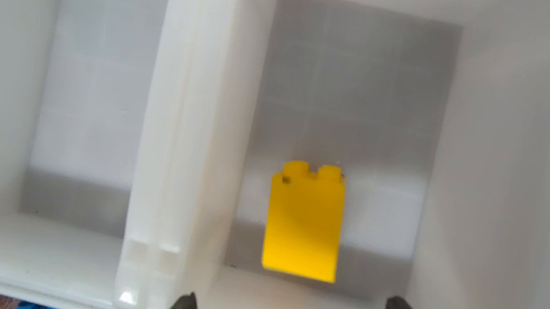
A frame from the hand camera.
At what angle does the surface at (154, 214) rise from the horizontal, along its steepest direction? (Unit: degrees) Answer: 6
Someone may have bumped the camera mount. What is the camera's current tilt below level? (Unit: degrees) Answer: 83
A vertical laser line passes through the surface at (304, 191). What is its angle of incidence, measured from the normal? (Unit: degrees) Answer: 2
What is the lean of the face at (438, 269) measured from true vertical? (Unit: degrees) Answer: 3
